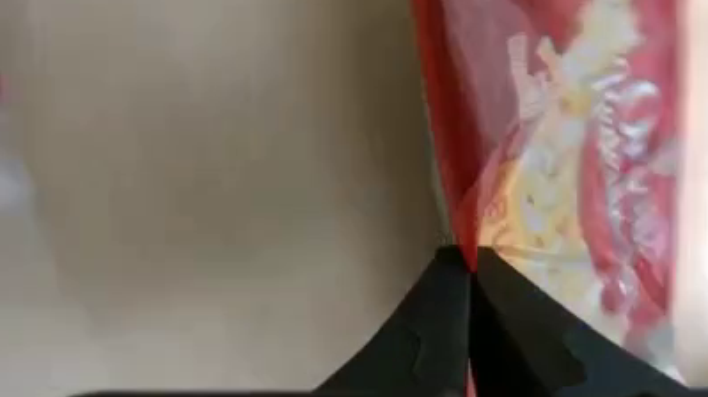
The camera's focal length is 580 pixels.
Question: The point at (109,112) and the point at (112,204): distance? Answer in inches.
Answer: Best guess: 0.6 in.

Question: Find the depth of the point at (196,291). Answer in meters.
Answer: The depth is 0.108 m.

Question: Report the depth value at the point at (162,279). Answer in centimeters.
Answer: 10.4 cm.

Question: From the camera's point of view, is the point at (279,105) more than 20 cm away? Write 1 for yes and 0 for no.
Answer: 0

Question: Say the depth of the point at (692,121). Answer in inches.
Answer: 6.9 in.

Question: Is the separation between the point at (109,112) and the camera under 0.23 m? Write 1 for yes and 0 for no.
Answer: 1

